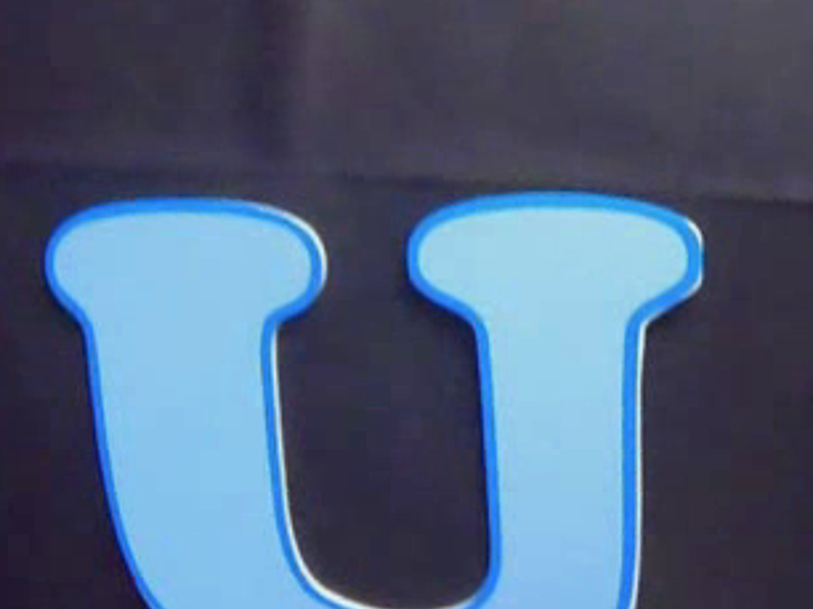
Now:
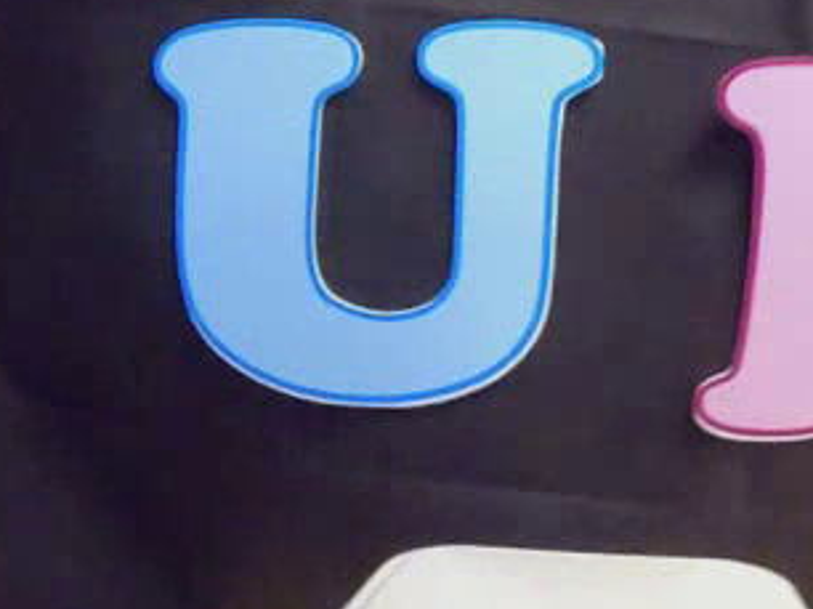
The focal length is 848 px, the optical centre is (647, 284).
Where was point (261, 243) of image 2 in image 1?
[222, 528]
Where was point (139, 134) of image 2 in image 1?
[40, 362]
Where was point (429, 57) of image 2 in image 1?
[427, 258]
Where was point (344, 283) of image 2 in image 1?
[342, 581]
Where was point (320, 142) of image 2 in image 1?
[278, 388]
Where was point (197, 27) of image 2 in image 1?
[94, 212]
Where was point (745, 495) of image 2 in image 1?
out of view
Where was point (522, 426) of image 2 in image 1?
out of view
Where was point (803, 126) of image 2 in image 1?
out of view
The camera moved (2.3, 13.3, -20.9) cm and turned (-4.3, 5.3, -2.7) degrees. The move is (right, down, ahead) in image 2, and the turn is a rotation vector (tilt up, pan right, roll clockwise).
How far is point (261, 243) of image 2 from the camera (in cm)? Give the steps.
In image 1: (222, 528)
Lens distortion: too large to triangulate
Estimated depth ≈ 57.8 cm
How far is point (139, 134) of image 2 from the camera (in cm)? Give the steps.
In image 1: (40, 362)
Lens distortion: too large to triangulate
Estimated depth ≈ 55.9 cm
